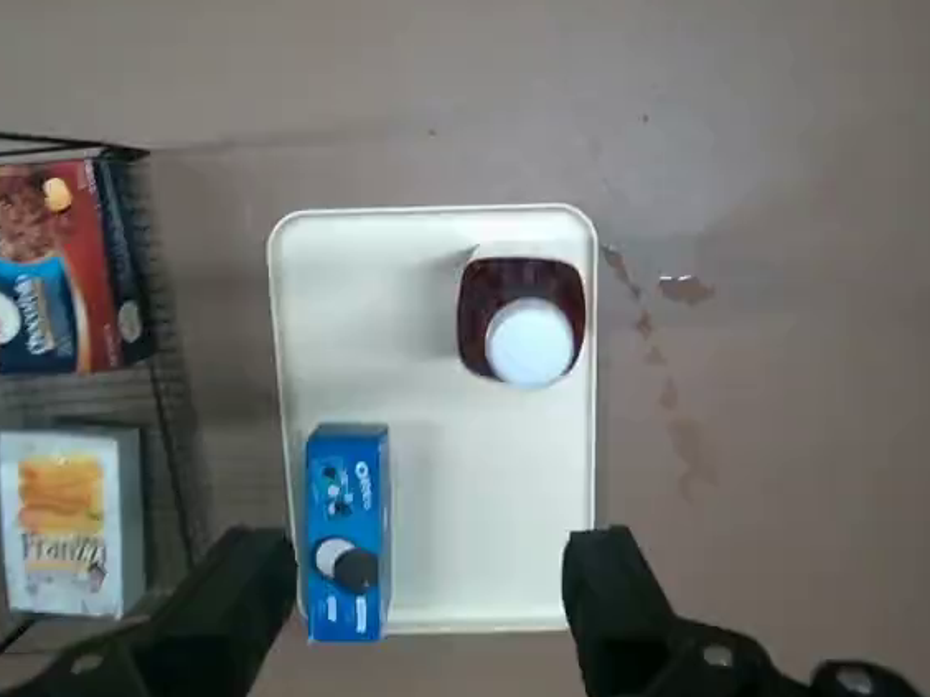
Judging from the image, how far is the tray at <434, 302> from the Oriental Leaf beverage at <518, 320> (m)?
approx 0.256 m
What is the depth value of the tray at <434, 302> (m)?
Roughly 0.536 m.
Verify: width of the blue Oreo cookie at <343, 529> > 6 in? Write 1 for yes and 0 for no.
0
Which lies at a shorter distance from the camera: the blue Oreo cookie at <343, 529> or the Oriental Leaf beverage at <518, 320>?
The Oriental Leaf beverage is in front.
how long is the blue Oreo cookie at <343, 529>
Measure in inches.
I make the blue Oreo cookie at <343, 529> about 7.1 in.
